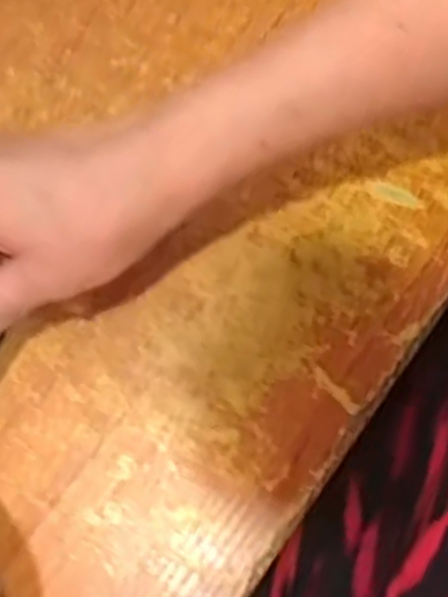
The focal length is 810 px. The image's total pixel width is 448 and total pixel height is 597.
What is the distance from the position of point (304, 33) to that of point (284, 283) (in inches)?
5.25

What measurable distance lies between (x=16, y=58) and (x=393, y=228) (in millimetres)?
216

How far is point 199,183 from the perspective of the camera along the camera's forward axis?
0.302 meters

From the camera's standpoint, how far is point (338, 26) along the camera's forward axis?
29.6 centimetres

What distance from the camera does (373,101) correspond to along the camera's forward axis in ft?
0.988

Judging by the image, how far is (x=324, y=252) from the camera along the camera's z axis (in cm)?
40.1

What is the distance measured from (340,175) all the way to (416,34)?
12.8 centimetres

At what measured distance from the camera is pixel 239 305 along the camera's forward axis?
1.291 ft

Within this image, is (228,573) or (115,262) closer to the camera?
(115,262)

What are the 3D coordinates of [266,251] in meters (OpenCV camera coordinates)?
(0.021, -0.023, 0.399)

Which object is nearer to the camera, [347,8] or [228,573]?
[347,8]

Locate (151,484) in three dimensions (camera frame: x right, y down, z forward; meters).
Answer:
(-0.033, 0.083, 0.376)

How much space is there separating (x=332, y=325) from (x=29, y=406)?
0.147 metres

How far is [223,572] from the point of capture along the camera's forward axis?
14.44 inches

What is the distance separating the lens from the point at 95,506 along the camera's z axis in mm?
374

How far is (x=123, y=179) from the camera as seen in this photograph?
30.3cm

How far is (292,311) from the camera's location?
39.4cm

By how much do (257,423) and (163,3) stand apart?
9.07 inches

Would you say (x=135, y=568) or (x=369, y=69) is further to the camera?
(x=135, y=568)

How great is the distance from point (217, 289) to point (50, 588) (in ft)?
0.497

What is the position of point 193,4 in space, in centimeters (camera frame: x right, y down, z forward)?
(-1.7, -16.2, 43.3)
